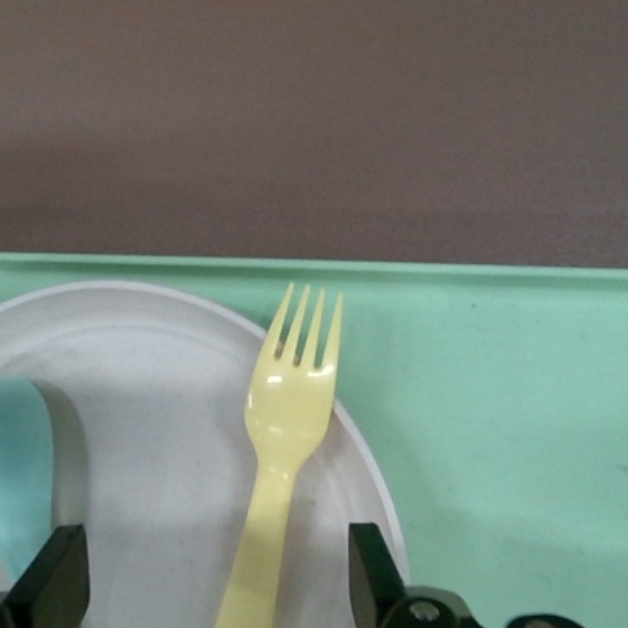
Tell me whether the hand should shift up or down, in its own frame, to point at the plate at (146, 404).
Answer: up
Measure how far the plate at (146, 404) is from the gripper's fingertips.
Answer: 0.07 m
